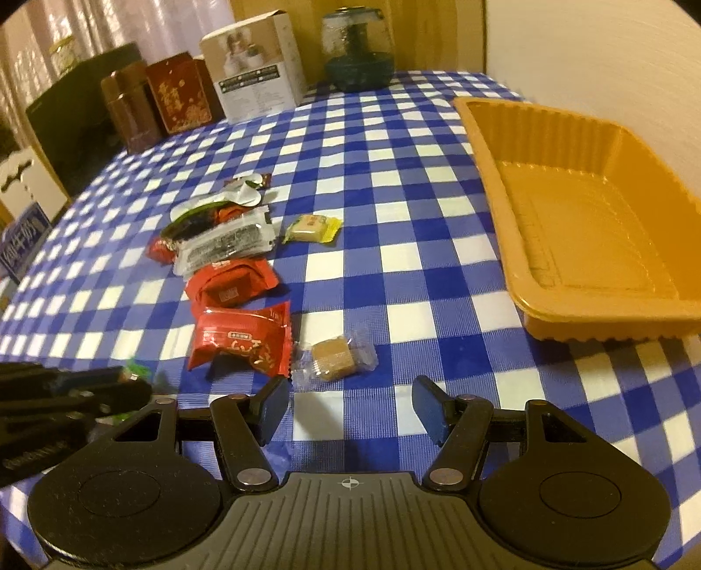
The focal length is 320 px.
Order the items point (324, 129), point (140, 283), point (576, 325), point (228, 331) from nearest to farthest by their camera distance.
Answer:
point (576, 325) → point (228, 331) → point (140, 283) → point (324, 129)

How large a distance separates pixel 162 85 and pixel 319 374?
627 mm

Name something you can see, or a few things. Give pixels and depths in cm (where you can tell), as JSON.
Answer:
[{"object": "red packet", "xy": [241, 342], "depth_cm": 17.6}, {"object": "orange tray", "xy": [526, 211], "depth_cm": 24.5}, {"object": "dark glass jar", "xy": [359, 48]}, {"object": "clear-wrapped brown cube", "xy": [333, 358]}, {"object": "blue-and-white checked cloth", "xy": [394, 246], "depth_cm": 24.1}]

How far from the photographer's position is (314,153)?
0.362 meters

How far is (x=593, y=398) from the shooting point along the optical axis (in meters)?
0.143

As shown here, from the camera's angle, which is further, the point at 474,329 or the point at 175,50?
the point at 175,50

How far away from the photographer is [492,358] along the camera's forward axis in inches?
6.78

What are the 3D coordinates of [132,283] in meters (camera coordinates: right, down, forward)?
(-0.210, -0.019, 0.268)

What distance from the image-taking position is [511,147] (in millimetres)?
285

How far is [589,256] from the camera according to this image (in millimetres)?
206

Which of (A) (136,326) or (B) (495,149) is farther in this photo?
(B) (495,149)

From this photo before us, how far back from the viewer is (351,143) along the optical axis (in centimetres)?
36.4

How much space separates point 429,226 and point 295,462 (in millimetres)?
194

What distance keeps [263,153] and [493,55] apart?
0.534 meters

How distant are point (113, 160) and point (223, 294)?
64.5 cm

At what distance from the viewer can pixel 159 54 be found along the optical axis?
0.999 m

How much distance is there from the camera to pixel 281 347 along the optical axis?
188 mm

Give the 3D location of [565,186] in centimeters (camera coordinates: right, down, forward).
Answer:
(21.9, -11.9, 26.4)
